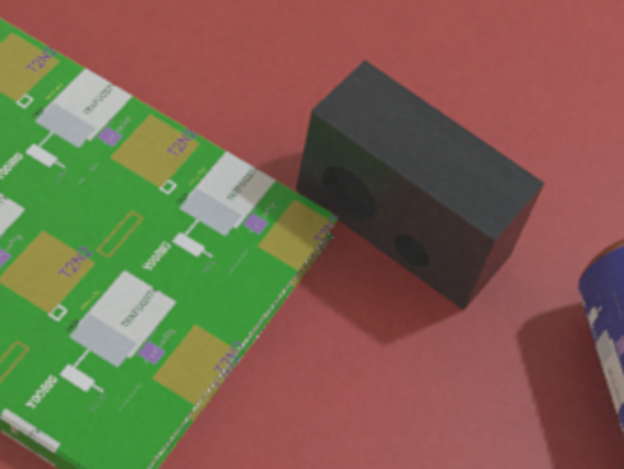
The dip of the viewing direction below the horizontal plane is 56°.
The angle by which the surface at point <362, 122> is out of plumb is 90°.
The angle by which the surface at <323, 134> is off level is 89°.
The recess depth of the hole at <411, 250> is 7 millimetres.
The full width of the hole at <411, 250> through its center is 17 millimetres.
